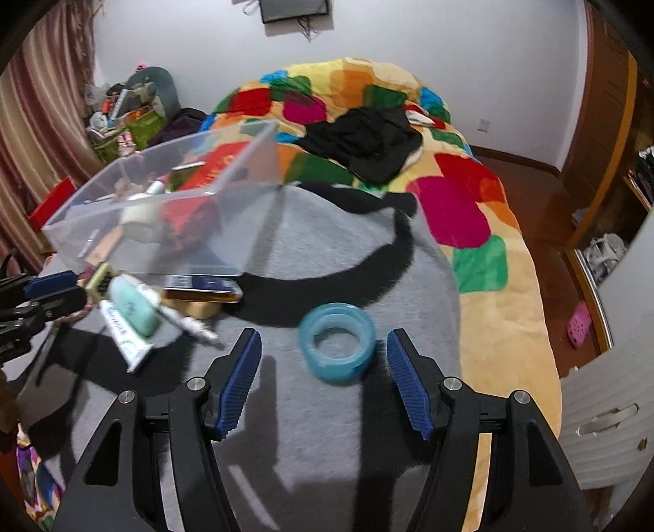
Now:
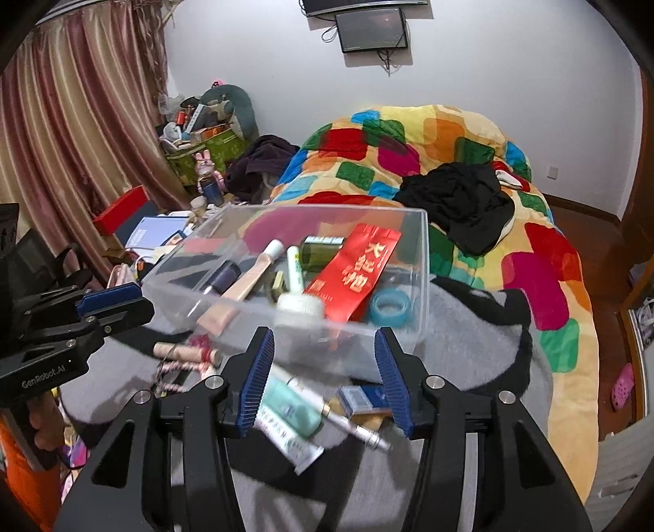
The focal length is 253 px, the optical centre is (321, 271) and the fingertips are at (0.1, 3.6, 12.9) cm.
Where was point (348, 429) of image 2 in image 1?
[176, 320]
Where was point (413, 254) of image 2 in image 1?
[273, 166]
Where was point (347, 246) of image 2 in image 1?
[205, 164]
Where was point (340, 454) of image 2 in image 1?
[172, 353]
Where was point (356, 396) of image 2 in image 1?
[178, 279]
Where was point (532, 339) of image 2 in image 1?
[412, 222]
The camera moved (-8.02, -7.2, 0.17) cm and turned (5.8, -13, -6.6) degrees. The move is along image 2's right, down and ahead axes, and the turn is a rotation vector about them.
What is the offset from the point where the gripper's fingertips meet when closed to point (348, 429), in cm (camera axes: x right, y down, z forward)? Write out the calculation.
Match in image 1: (176, 320)
Lens distortion: too large to triangulate
Depth by eye ≈ 15.1 cm
Right of the camera ≈ 1.8 cm
Down from the camera ≈ 10.9 cm
Offset = (right, down, depth) - fingertips = (1.8, 10.9, 15.1) - (0.1, 3.6, 12.9) = (1.7, 7.3, 2.2) cm
If I closed now, would that point be between the fingertips? no
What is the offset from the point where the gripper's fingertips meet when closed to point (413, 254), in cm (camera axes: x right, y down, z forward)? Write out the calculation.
Match in image 1: (273, 166)
Lens distortion: too large to triangulate
Depth by eye ≈ 27.2 cm
Right of the camera ≈ 10.3 cm
Down from the camera ≈ -2.0 cm
Offset = (right, down, depth) - fingertips = (10.3, -2.0, 27.2) - (0.1, 3.6, 12.9) = (10.2, -5.6, 14.3) cm
If I closed now, would that point be between the fingertips? no
